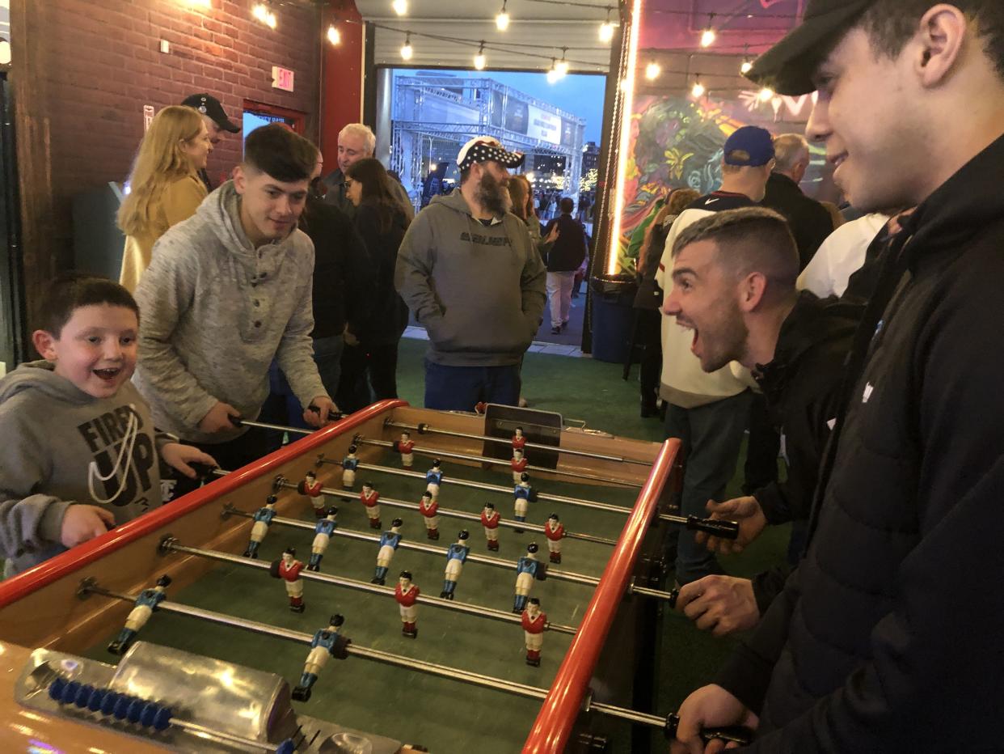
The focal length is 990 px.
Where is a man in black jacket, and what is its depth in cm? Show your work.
Pixel: (784, 370)
Opposite edges: (754, 624), (757, 207)
Size in the image = √((757 − 754)² + (624 − 207)²) = 417 px
Real size ≈ 84.8 cm
Distance from the camera = focal length × real size / size in the image = 990 × 84.8 / 417 = 201.3 cm
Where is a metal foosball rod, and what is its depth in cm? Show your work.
Pixel: (427, 668)
Opposite edges: (80, 588), (748, 739)
Size in the image = √((748 − 80)² + (739 − 588)²) = 685 px
Real size ≈ 94.7 cm
Distance from the camera = focal length × real size / size in the image = 990 × 94.7 / 685 = 136.9 cm
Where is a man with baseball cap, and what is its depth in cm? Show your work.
Pixel: (684, 375)
Opposite edges: (688, 580), (732, 133)
Size in the image = √((732 − 688)² + (580 − 133)²) = 449 px
Real size ≈ 136.2 cm
Distance from the camera = focal length × real size / size in the image = 990 × 136.2 / 449 = 300.3 cm
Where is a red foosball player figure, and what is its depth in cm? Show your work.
Pixel: (534, 630)
Opposite edges: (534, 597), (534, 667)
Size in the image = 667 − 597 = 70 px
Real size ≈ 10.4 cm
Distance from the camera = focal length × real size / size in the image = 990 × 10.4 / 70 = 147.1 cm
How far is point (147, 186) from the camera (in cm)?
289.4
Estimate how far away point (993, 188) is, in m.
1.084
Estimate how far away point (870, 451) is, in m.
1.175
